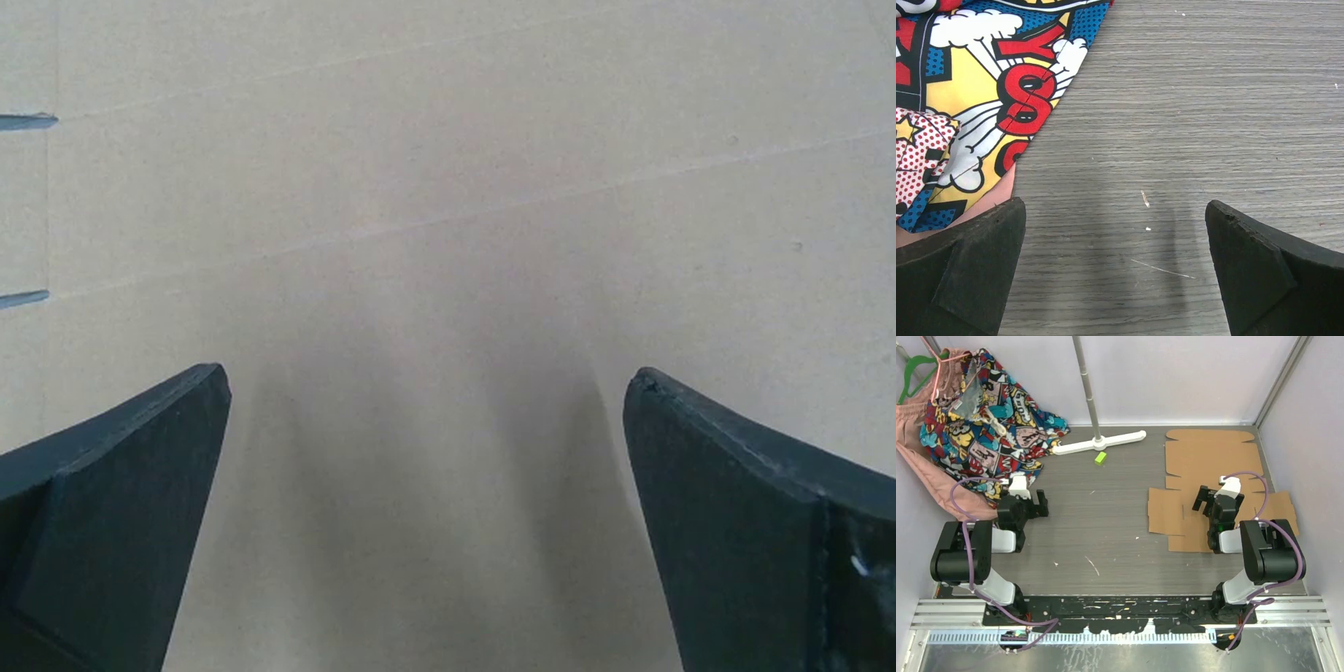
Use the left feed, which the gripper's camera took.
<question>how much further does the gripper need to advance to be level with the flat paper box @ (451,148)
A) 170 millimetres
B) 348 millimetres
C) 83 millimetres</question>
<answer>C) 83 millimetres</answer>
